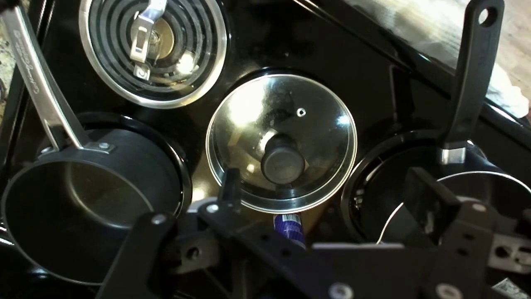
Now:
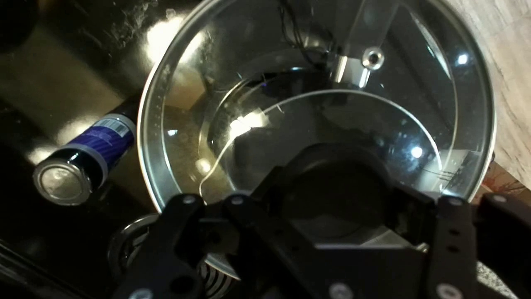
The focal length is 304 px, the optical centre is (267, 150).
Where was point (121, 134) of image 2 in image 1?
[299, 223]
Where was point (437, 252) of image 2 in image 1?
on the gripper
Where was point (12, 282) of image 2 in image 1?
out of view
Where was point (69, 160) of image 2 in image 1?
hidden
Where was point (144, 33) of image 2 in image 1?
hidden
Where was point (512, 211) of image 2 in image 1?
on the gripper
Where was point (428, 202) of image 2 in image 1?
on the gripper
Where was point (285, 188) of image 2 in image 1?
moved
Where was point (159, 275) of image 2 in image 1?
on the gripper
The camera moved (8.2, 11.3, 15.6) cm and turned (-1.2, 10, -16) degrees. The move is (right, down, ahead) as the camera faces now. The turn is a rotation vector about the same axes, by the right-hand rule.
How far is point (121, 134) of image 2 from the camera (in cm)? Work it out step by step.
Match in image 1: (299, 223)
Lens distortion: small
With the camera's turn undone = (299, 223) rotated by (1.2, -10, 16) degrees = (226, 215)
Shift in x = 226 - 121 = 105 px
Pixels from centre = 226 - 267 = -41 px
Depth = (focal length · move right - pixels from centre · move ahead) / shift = (304 · 8.2 - (-41) · 15.6) / 105 = (2492.8 - (-639.6)) / 105 = 3132.4 / 105 = 29.8 cm
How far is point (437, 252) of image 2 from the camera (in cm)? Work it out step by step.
Match in image 1: it moves with the camera, so can't triangulate
Depth ≈ 8.1 cm
